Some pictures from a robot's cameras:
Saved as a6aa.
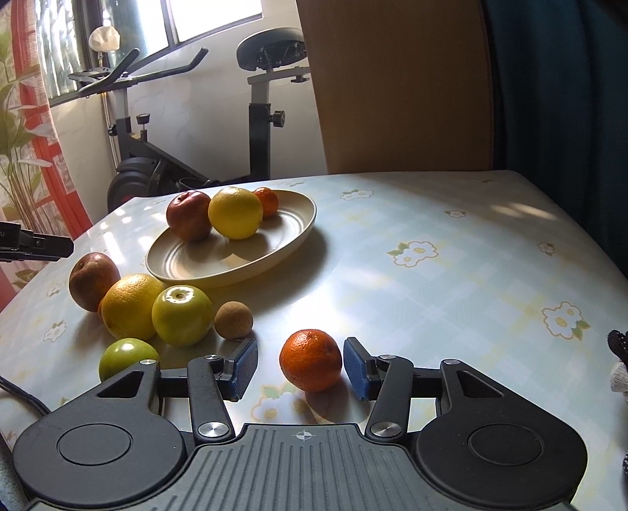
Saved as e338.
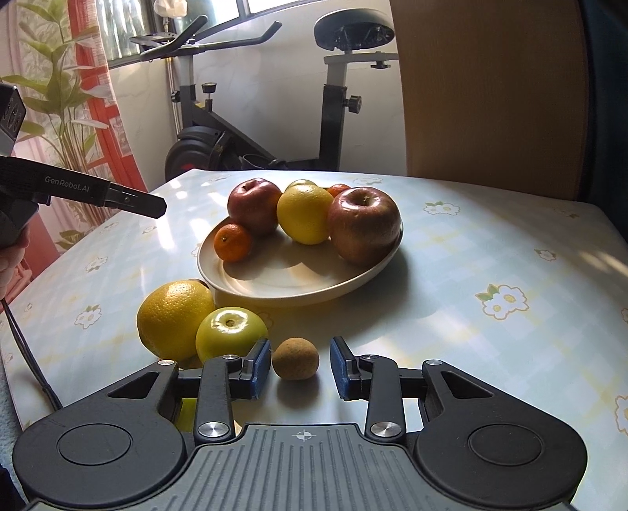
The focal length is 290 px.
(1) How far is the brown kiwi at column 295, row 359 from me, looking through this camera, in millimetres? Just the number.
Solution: 164
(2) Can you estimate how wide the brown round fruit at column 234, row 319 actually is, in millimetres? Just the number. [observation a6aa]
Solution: 28
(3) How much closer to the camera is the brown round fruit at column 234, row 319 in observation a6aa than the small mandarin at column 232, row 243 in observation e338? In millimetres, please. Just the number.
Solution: 75
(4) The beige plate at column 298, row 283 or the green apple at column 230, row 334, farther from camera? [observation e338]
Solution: beige plate
